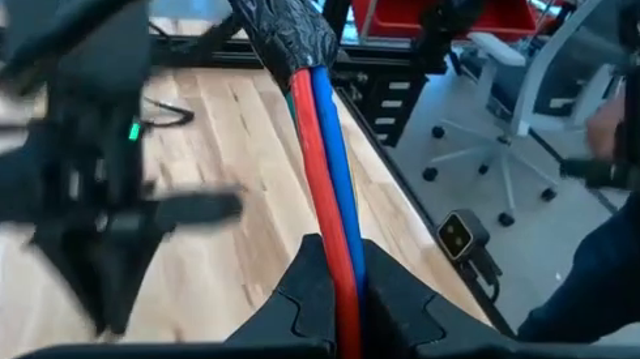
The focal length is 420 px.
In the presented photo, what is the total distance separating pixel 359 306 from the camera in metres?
0.082

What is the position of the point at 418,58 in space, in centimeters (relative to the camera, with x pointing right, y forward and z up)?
(19.3, 84.2, 23.8)

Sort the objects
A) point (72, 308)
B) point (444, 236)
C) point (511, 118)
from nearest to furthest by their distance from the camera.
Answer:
point (72, 308) < point (444, 236) < point (511, 118)

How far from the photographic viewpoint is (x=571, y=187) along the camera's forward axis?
7.197 feet

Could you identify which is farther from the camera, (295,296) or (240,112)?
(240,112)

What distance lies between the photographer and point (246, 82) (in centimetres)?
69.0

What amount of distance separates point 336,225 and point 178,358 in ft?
0.174

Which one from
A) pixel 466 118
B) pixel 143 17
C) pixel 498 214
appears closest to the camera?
pixel 143 17

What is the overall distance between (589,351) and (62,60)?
215 millimetres

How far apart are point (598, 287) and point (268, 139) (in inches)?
33.03

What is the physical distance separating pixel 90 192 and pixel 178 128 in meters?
0.348

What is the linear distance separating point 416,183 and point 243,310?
1.580 metres

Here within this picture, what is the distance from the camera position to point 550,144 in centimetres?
249.4

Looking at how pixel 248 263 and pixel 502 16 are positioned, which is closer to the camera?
pixel 248 263

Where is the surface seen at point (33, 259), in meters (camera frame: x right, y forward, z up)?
(-0.263, 0.376, -0.073)

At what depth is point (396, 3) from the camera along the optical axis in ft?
6.853

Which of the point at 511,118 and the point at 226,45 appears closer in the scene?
the point at 226,45

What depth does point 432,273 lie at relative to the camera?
18.82 inches

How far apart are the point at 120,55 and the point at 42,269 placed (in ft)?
0.880

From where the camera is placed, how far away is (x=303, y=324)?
0.206 ft

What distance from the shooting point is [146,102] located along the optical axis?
586 mm

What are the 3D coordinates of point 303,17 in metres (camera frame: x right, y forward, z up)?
(-0.004, 0.098, 0.037)

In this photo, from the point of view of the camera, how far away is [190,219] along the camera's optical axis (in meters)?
0.233
